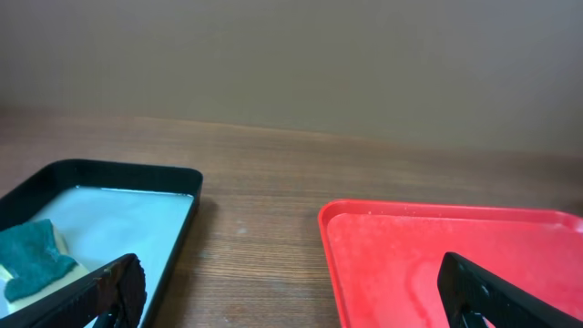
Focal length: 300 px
- claw alignment to the sponge seen at [39, 269]: left: 20.6 centimeters / down: 11.0 centimeters
- fingertip plane to the sponge seen at [39, 269]: 10.6 centimeters
- the red tray seen at [387, 238] lateral offset: right: 11.8 centimeters
- fingertips to the red tray seen at [387, 238] along approach axis: 21.7 centimeters
